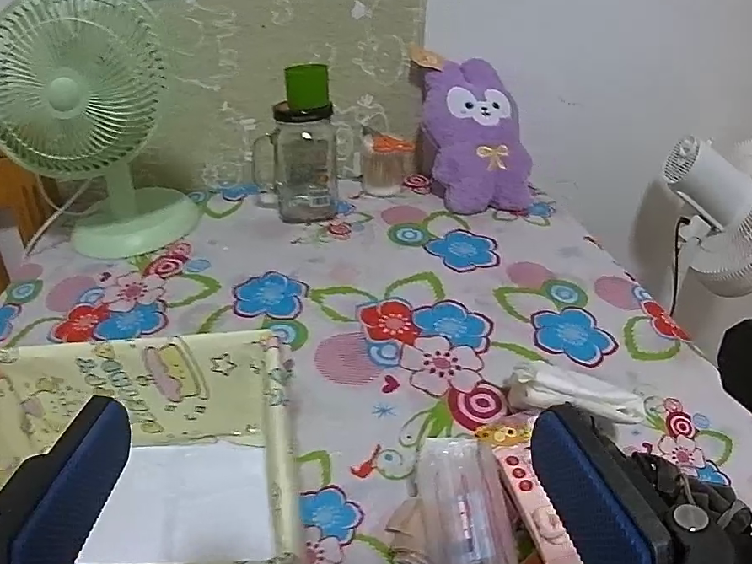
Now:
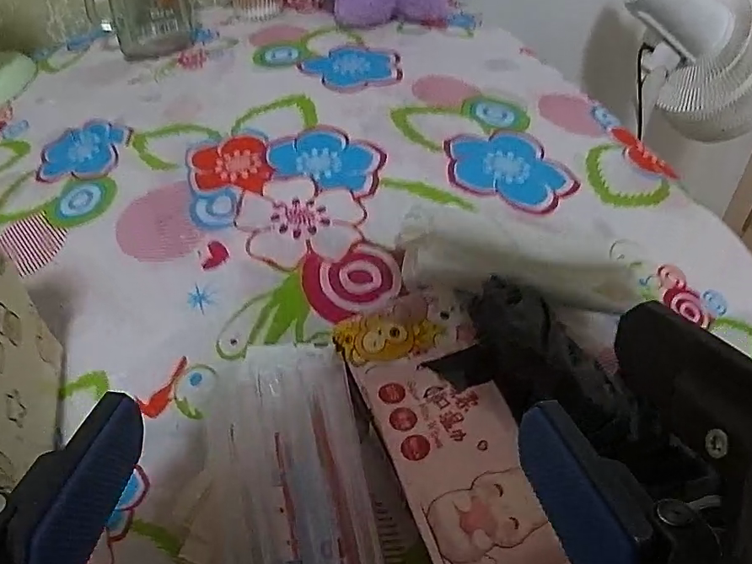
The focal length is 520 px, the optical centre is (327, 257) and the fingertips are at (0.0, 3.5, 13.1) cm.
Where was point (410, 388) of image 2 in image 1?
[521, 458]
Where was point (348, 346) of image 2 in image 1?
[486, 438]
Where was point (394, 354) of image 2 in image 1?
[511, 443]
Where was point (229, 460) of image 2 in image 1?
[428, 494]
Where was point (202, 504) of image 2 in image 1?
[411, 518]
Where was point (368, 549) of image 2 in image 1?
[506, 533]
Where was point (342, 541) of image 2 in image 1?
[492, 530]
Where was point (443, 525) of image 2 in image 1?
[541, 521]
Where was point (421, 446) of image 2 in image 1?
[528, 485]
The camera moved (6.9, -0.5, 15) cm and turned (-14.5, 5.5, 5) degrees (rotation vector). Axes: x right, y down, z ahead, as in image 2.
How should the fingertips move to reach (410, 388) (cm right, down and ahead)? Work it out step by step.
Match in image 1: (521, 458)
Lens distortion: too large to triangulate
Depth ~ 16.3 cm
Right of the camera = (x - centre x) * depth / focal length = (410 - 327) * 16.3 / 520 = 2.6 cm
Down from the camera = (y - centre y) * depth / focal length = (388 - 257) * 16.3 / 520 = 4.1 cm
Offset = (right, down, depth) - fingertips = (2.6, 4.1, 16.3) - (0.0, 3.5, 13.1) = (2.6, 0.6, 3.2) cm
Between the fingers? no
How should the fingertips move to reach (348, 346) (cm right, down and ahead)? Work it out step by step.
Match in image 1: (486, 438)
Lens distortion: too large to triangulate
Depth ~ 18.4 cm
Right of the camera = (x - centre x) * depth / focal length = (348 - 327) * 18.4 / 520 = 0.7 cm
Down from the camera = (y - centre y) * depth / focal length = (346 - 257) * 18.4 / 520 = 3.1 cm
Offset = (right, down, depth) - fingertips = (0.7, 3.1, 18.4) - (0.0, 3.5, 13.1) = (0.7, -0.4, 5.3) cm
Between the fingers? no
